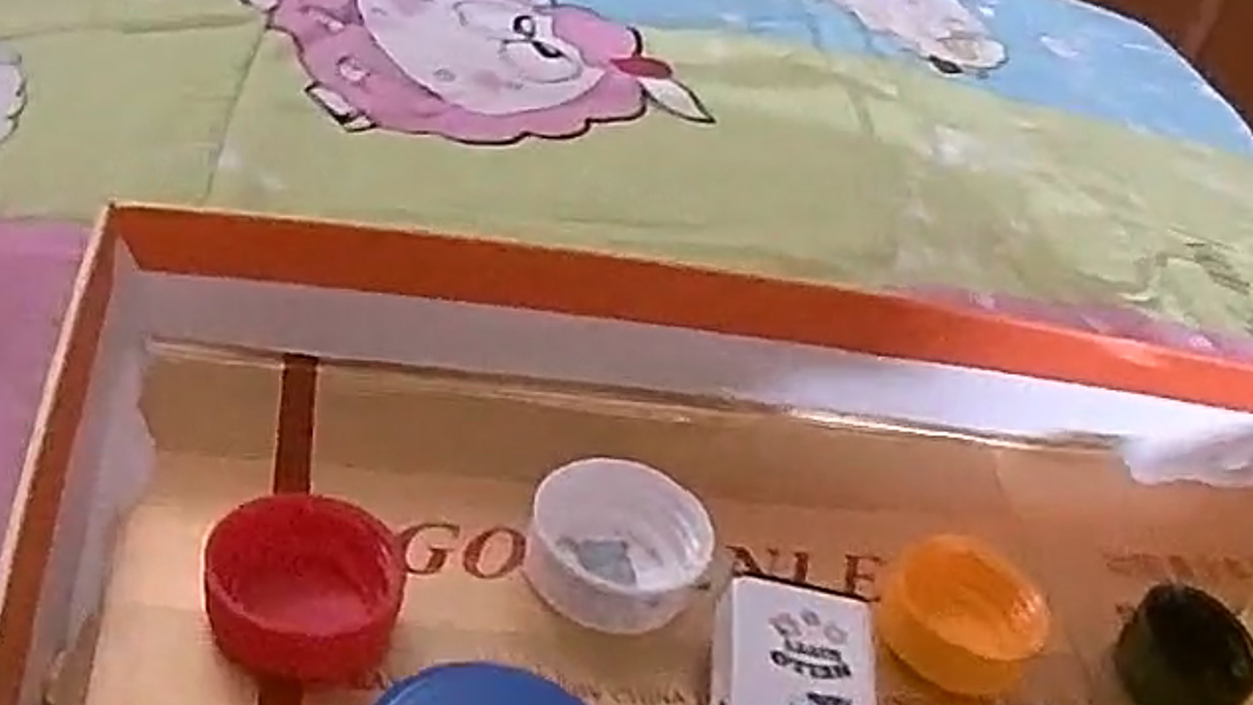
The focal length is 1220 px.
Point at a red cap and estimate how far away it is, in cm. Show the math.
Pixel: (301, 591)
Opposite edges: (208, 615), (407, 569)
Size in pixels = sqrt((407 - 208)^2 + (615 - 569)^2) = 204 px
True size ≈ 3.1 cm
Distance = focal length * true size / size in pixels = 1220 * 3.1 / 204 = 18.5 cm
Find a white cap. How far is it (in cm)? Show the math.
Pixel: (618, 547)
Opposite edges: (526, 534), (717, 559)
Size in pixels = sqrt((717 - 526)^2 + (559 - 534)^2) = 193 px
True size ≈ 3.2 cm
Distance = focal length * true size / size in pixels = 1220 * 3.2 / 193 = 20.2 cm
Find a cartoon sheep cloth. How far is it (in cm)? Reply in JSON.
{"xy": [460, 32], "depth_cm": 34.1}
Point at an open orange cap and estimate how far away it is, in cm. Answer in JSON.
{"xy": [974, 616], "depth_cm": 20.2}
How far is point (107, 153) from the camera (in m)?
0.269
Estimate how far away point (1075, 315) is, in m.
0.305
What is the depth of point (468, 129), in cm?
30.5
